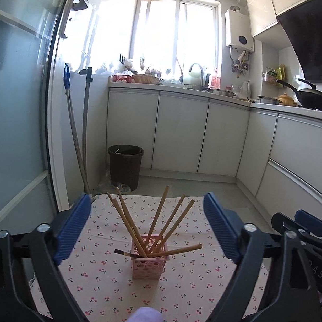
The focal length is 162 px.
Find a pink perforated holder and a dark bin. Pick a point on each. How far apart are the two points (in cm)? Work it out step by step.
Pink perforated holder: at (149, 263), depth: about 27.6 cm
Dark bin: at (124, 166), depth: about 106.9 cm
Difference in the image plane: about 20.6 cm
Depth difference = 106.9 - 27.6 = 79.3 cm
Straight-line distance = sqrt(difference in the image plane^2 + depth difference^2) = sqrt(20.6^2 + 79.3^2) = 81.9 cm
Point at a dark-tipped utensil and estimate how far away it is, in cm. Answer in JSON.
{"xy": [125, 254], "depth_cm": 23.9}
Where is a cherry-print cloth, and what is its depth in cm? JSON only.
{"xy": [106, 282], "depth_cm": 27.4}
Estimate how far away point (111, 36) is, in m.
0.986
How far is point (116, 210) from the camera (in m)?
0.550
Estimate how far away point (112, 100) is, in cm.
121.6
